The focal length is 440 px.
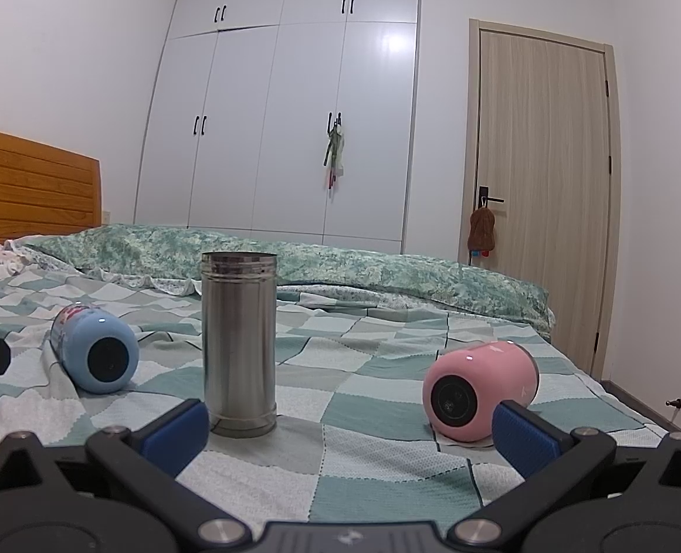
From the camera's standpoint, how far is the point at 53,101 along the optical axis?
5.870 ft

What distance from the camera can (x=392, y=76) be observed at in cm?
233.6

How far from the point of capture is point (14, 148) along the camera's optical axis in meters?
1.527

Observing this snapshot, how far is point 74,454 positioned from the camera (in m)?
0.077

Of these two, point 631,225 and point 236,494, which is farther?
point 631,225

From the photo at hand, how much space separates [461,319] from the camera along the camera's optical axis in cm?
105.0

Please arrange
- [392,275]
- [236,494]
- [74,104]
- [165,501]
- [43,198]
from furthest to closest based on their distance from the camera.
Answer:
[74,104] > [43,198] > [392,275] > [236,494] > [165,501]

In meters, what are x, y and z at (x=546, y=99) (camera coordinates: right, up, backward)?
(1.178, 1.041, -2.184)

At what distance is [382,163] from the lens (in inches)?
92.70

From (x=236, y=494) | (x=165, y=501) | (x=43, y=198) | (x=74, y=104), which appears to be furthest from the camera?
(x=74, y=104)

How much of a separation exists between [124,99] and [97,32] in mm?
504

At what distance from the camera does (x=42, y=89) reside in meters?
1.695

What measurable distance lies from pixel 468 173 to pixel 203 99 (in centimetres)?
169.9

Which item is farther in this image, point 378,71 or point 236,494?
point 378,71

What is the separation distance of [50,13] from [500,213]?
2675 millimetres

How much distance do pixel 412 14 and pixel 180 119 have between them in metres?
1.597

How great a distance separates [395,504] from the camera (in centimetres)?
23.3

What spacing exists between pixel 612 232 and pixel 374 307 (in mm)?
1820

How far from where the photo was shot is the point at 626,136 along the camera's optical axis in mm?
2072

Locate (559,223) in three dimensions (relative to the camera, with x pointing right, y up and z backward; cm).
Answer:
(120.4, 30.8, -219.0)

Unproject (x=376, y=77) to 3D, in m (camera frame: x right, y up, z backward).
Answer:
(0.203, 1.163, -2.351)

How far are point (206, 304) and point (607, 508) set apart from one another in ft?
1.066
